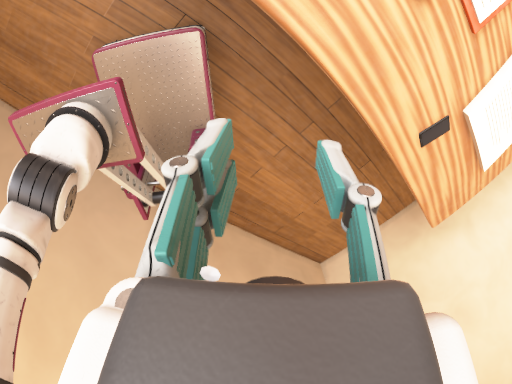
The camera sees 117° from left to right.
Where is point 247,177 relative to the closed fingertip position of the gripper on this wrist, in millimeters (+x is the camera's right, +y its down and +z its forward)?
(-71, -91, 1666)

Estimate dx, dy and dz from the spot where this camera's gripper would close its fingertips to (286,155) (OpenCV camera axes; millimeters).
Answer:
(199, -238, 1572)

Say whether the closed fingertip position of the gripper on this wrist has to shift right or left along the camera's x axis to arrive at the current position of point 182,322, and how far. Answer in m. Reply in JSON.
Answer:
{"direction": "left", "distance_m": 0.017}

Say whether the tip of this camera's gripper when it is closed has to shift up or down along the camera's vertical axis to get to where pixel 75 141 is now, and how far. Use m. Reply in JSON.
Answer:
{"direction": "up", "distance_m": 0.081}

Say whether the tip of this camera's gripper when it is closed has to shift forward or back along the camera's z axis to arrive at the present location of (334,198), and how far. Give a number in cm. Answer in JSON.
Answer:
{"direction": "back", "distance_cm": 2.7}

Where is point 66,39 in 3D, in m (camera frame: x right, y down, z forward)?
(-1.032, -0.831, 0.912)

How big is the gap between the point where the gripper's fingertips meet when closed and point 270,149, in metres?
1.547

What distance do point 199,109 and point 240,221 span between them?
3.910ft

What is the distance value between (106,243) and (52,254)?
32.8 centimetres

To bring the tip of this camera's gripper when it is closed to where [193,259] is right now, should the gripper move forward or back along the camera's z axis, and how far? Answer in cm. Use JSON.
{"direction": "back", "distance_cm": 4.3}

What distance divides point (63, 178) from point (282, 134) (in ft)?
4.581

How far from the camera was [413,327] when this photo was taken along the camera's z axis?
0.69 inches

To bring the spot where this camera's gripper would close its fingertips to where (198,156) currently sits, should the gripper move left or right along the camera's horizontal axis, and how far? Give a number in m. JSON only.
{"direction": "left", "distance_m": 0.034}

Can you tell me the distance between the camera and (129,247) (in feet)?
4.253

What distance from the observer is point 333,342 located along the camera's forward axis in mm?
18

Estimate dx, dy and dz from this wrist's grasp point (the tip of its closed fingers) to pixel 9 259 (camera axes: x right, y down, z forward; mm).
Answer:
(-330, 100, 73)

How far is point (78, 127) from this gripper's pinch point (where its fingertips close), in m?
0.443

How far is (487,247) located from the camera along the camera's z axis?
1.519m

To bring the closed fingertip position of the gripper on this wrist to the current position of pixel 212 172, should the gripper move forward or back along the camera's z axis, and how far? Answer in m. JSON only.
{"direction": "back", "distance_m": 0.030}

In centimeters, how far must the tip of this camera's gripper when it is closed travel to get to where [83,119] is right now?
46.0
